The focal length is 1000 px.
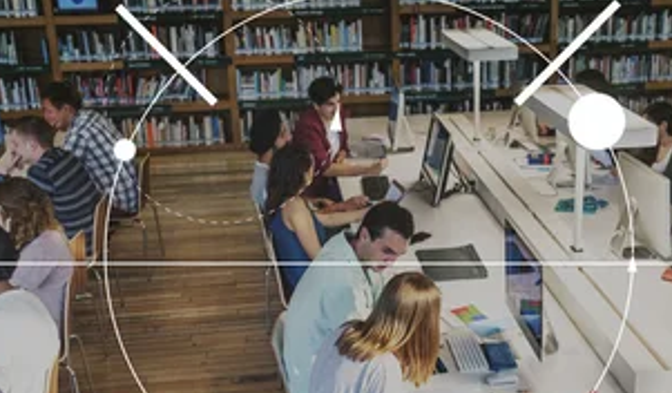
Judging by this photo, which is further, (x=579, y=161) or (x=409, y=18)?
(x=409, y=18)

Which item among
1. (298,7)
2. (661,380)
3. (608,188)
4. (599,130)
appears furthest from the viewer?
(298,7)

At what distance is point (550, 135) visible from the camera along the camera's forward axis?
234 inches

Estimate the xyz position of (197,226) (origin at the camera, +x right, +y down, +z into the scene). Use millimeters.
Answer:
(-922, 207, 6802)

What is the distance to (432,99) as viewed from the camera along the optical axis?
8.27 m

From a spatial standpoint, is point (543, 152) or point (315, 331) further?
point (543, 152)

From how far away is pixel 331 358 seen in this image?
9.09 feet

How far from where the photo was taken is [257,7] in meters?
7.96

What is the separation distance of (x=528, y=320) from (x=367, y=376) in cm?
77

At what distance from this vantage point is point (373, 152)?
5.98m

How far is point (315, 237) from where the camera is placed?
425 cm

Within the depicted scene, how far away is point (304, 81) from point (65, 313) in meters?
4.49

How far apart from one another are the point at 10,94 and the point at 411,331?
6.09 meters

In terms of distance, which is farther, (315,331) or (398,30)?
(398,30)

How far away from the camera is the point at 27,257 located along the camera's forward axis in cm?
393

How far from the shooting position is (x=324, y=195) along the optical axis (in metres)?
5.51

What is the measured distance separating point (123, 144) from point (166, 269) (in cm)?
165

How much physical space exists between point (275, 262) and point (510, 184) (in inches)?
60.3

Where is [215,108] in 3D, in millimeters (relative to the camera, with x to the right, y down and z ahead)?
(-988, -724, 8456)

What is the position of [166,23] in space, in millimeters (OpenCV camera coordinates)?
(-1310, -1341, 8036)

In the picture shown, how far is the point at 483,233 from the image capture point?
15.2 ft

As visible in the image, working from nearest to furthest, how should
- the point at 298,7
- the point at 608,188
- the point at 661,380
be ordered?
the point at 661,380 → the point at 608,188 → the point at 298,7

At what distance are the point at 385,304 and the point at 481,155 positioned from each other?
3.09 meters
